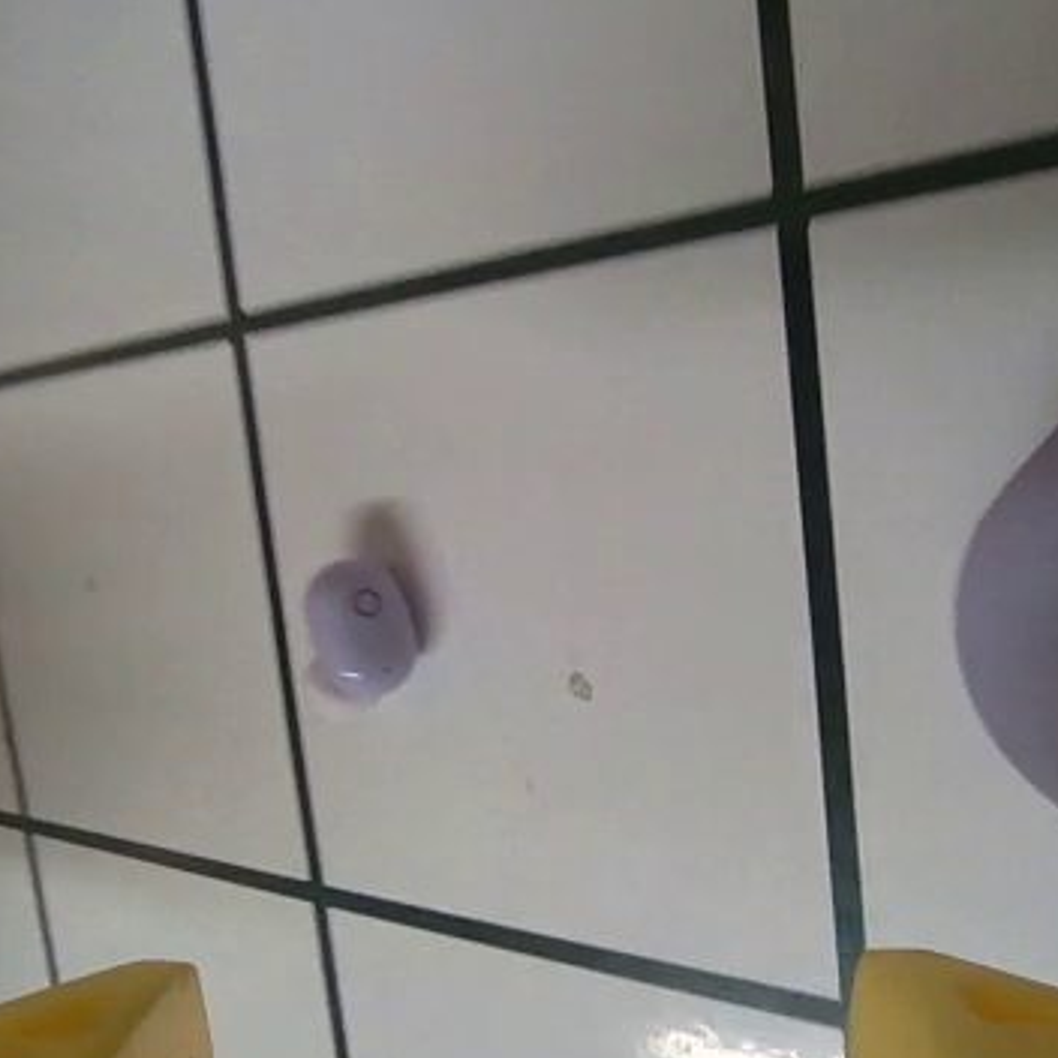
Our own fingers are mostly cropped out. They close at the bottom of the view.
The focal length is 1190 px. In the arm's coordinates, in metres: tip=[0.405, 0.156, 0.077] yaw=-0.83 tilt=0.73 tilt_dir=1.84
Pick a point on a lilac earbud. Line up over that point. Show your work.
Lilac earbud: at (359, 611)
Going straight down, the gripper lands at: (861, 793)
Offset right in the image ≈ -0.072 m
Offset up in the image ≈ 0.017 m
Image right, in the arm's axes = (cos(yaw), sin(yaw)) = (cos(-0.83), sin(-0.83)) = (0.675, -0.738)
Image up, in the arm's axes = (-sin(yaw), cos(yaw)) = (0.738, 0.675)
Move = offset right · image right + offset up · image up = -0.072 · (0.675, -0.738) + 0.017 · (0.738, 0.675) = (-0.036, 0.065) m
Goal = tip + move = (0.405, 0.156) + (-0.036, 0.065) = (0.369, 0.221) m
Distance to move = √((-0.036)² + 0.065²) = 0.074 m
Lined up to begin with (within 0.02 m)? 0.074 ≥ 0.02, so no
